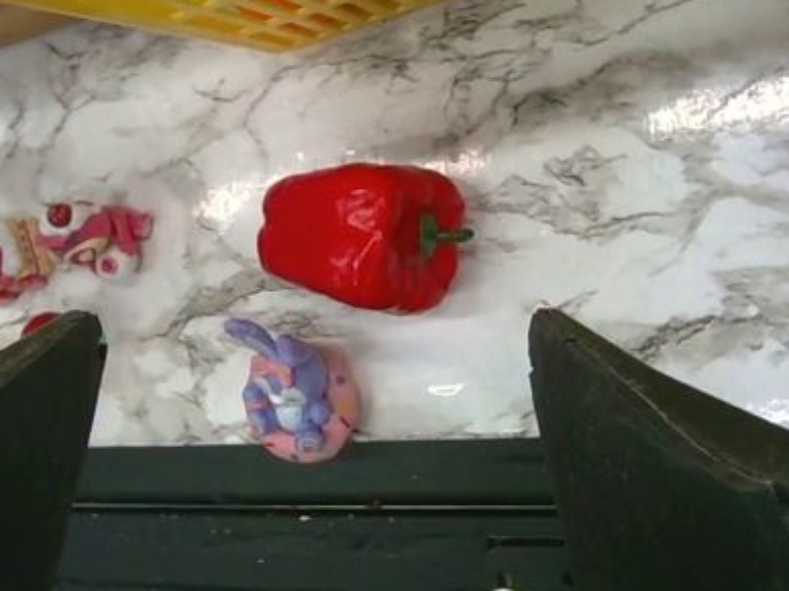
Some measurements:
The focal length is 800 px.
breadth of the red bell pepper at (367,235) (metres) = 0.061
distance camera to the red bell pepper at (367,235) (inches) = 13.3
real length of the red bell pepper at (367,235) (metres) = 0.089
